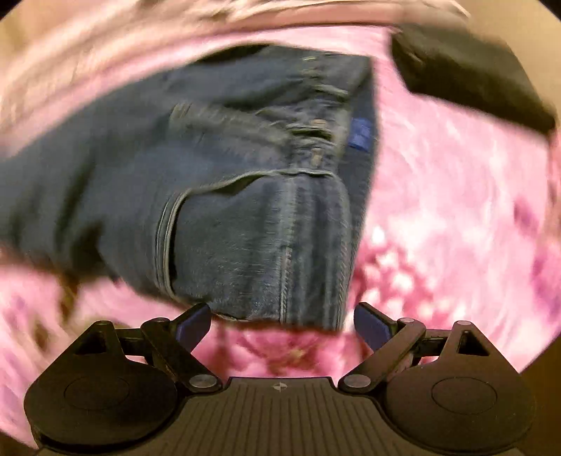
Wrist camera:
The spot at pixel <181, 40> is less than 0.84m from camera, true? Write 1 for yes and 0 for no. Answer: 1
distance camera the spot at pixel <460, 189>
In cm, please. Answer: 22.0
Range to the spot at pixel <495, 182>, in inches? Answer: 8.8
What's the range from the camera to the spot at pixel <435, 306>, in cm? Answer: 17.4
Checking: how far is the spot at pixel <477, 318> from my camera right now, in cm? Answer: 16.7
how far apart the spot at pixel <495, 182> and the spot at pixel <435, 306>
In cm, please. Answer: 19.1
